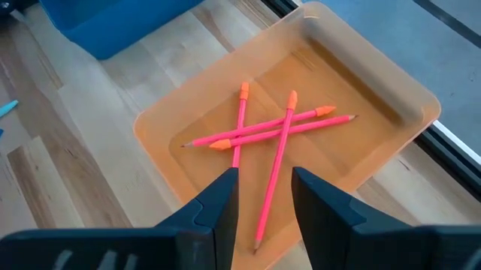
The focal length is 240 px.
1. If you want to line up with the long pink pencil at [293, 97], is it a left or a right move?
Going by the photo, right.
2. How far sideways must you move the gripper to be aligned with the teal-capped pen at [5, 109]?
From here, 0.34 meters left.
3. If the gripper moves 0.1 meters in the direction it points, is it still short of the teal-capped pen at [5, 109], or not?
Yep
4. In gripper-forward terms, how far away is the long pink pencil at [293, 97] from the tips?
That'd be 0.20 meters.
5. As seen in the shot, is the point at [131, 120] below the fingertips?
Nope.
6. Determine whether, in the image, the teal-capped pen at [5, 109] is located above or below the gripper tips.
The teal-capped pen at [5, 109] appears above the gripper tips in the image.
